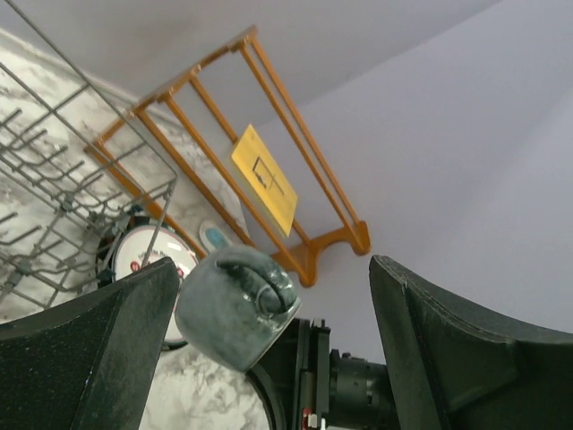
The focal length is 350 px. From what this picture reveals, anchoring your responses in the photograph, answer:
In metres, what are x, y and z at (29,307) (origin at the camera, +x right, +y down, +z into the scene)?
(-0.305, 0.103, 0.408)

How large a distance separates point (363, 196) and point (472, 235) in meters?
0.265

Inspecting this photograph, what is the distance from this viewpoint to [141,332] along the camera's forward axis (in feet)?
0.364

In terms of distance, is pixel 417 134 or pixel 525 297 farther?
pixel 417 134

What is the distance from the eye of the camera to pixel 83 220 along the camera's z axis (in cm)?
50.2

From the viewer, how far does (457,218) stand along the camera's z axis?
790mm

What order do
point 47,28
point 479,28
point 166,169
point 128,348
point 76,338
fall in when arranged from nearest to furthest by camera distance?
point 76,338, point 128,348, point 47,28, point 166,169, point 479,28

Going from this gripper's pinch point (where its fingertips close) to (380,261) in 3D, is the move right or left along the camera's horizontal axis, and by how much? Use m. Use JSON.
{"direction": "right", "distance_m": 0.042}

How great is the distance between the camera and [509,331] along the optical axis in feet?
0.222

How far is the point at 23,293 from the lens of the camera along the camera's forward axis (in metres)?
0.406

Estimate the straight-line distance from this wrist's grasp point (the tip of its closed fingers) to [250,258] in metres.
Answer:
0.111

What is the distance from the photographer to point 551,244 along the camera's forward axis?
71.0 cm

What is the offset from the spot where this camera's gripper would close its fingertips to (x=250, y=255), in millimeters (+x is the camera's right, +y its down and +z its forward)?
(-22, 8, 110)

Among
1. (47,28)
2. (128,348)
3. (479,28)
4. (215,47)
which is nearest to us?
(128,348)

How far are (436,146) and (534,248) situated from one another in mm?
302

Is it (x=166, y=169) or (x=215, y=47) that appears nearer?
(x=215, y=47)

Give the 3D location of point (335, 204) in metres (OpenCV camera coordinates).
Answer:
(0.091, -0.030, 0.701)

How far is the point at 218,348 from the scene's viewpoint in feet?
0.874

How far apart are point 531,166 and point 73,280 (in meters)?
0.869

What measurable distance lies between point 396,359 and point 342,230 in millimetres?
735

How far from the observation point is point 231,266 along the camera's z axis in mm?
266

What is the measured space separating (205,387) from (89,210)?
1.161 feet

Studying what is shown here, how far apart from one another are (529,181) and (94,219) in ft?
2.704

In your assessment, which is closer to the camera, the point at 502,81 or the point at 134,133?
the point at 134,133

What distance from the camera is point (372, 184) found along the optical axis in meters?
0.882

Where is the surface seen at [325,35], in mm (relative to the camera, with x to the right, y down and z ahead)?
(76, -393, 744)

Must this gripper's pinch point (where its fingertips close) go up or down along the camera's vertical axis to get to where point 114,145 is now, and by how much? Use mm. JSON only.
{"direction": "up", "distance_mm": 151}
